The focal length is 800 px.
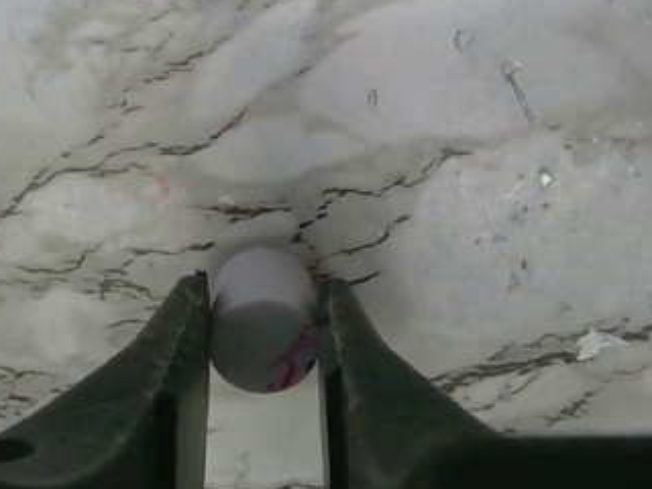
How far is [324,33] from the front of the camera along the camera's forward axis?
0.462ft

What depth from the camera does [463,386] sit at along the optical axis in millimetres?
172

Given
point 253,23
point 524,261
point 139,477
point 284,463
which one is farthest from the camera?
point 284,463

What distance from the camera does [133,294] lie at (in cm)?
16.2

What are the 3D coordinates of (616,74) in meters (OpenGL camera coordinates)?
(0.053, 0.031, -0.144)

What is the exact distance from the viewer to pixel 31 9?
138 mm

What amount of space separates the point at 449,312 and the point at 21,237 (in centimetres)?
8.7

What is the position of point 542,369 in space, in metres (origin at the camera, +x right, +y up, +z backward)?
(0.045, -0.026, -0.171)

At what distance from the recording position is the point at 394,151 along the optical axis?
0.492 feet

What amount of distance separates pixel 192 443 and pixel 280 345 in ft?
0.099

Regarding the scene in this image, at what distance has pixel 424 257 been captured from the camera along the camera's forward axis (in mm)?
159

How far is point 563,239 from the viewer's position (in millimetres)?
158

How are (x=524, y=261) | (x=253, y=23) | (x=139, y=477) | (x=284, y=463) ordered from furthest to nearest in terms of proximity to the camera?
(x=284, y=463), (x=524, y=261), (x=253, y=23), (x=139, y=477)

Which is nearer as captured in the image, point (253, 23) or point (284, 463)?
point (253, 23)

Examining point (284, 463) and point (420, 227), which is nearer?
point (420, 227)

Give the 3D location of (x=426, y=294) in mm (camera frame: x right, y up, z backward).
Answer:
(20, -10, -163)

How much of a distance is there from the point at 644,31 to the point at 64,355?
13.0 cm

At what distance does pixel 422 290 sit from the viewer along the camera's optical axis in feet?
0.533

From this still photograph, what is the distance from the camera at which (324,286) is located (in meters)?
0.152

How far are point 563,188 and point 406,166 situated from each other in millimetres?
31

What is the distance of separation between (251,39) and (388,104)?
0.028 m

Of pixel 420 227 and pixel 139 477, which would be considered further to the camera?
pixel 420 227

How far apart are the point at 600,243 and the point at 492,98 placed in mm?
38
